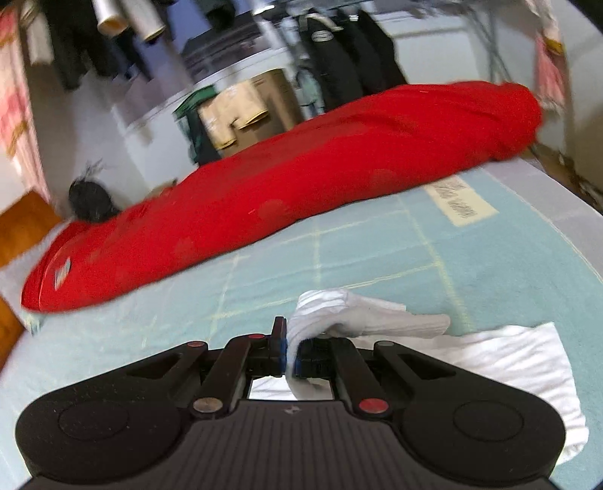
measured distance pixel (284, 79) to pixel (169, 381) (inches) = 68.3
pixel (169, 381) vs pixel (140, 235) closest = pixel (169, 381)
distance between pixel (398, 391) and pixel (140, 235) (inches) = 25.1
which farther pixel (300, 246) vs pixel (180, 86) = pixel (180, 86)
